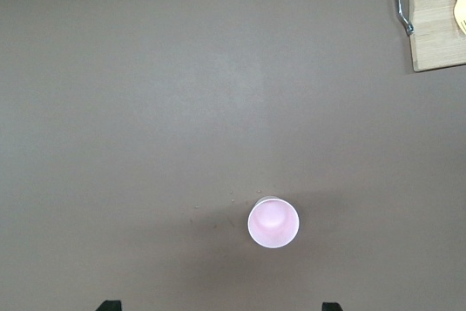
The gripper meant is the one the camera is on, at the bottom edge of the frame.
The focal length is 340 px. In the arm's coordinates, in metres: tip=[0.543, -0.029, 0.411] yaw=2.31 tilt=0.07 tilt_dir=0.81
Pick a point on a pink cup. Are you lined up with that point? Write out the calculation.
Pink cup: pixel (273, 222)
Going straight down, the gripper lands at: (237, 180)
Error right in the picture ≈ 0.060 m
Error up in the picture ≈ -0.074 m
Picture right, in the arm's axes = (cos(yaw), sin(yaw)) = (cos(2.31), sin(2.31)) = (-0.674, 0.739)
Picture up, in the arm's axes = (-sin(yaw), cos(yaw)) = (-0.739, -0.674)
Move = error right × picture right + error up × picture up = 0.060 × (-0.674, 0.739) + (-0.074) × (-0.739, -0.674) = (0.014, 0.094) m
New position = tip + move = (0.543, -0.029) + (0.014, 0.094) = (0.557, 0.065) m
Distance to move = √(0.014² + 0.094²) = 0.095 m
Lined up (within 0.02 m)? 0.095 ≥ 0.02, so no
